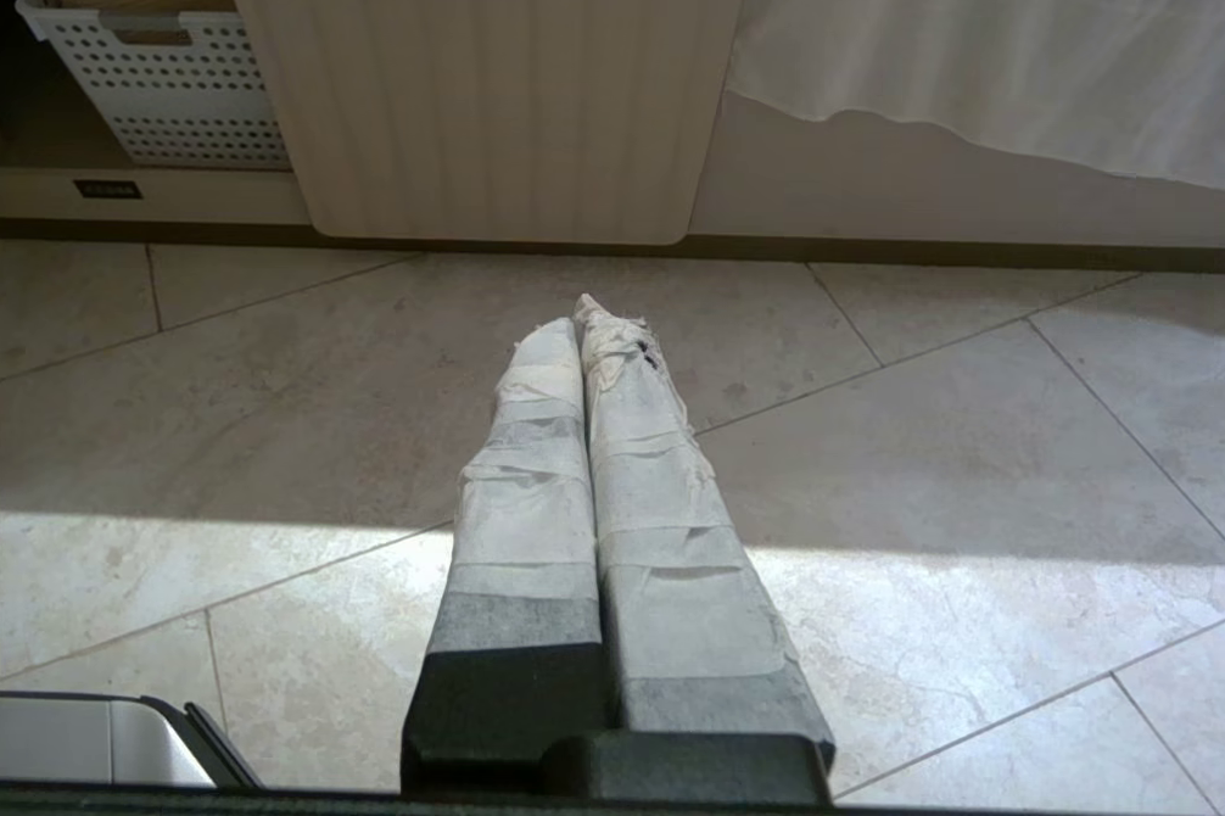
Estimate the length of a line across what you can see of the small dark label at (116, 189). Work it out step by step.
Physical size ≈ 7.0 cm
Endpoints: (77, 188), (139, 190)
Size in the image = √((139 − 77)² + (190 − 188)²) = 62 px
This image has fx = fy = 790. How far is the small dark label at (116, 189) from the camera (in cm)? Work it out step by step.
Depth = focal length × physical size ÷ size in the image = 790 × 7.0 ÷ 62 = 89.2 cm
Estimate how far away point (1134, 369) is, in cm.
83.2
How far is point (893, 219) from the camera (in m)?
0.843
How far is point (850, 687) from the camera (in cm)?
67.2
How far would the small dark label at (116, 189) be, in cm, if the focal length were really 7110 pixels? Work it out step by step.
Depth = focal length × physical size ÷ size in the image = 7110 × 7.0 ÷ 62 = 802.7 cm
